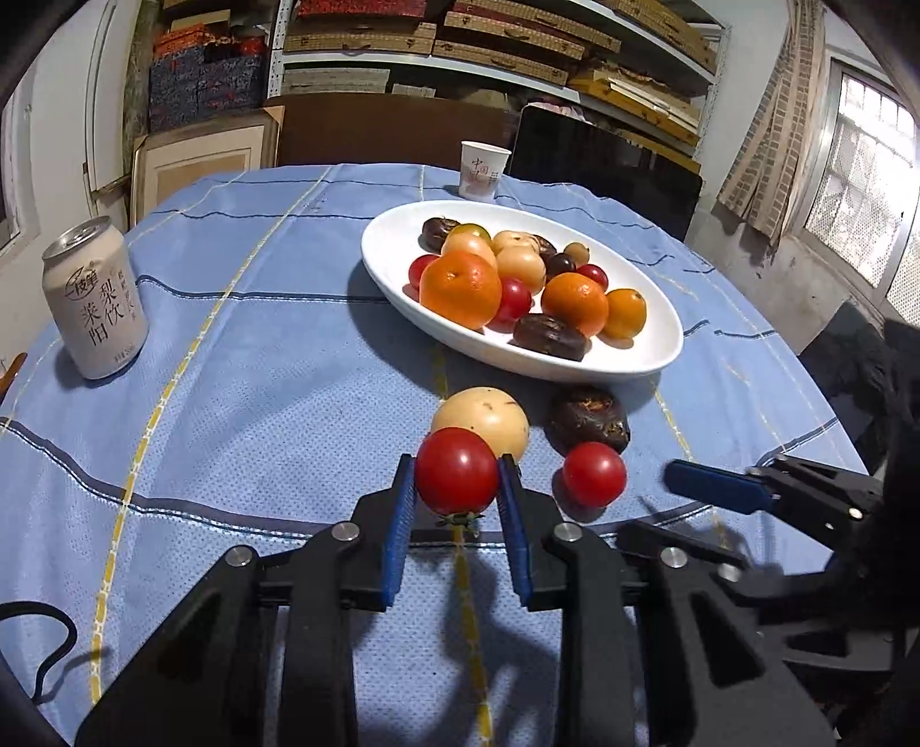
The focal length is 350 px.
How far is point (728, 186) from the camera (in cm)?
108.1
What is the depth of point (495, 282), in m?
0.193
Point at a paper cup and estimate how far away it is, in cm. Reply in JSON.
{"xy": [483, 162], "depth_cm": 42.1}
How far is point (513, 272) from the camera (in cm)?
23.3
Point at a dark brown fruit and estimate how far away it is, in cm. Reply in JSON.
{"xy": [541, 333], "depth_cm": 19.0}
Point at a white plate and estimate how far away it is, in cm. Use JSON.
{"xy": [391, 245], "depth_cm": 25.6}
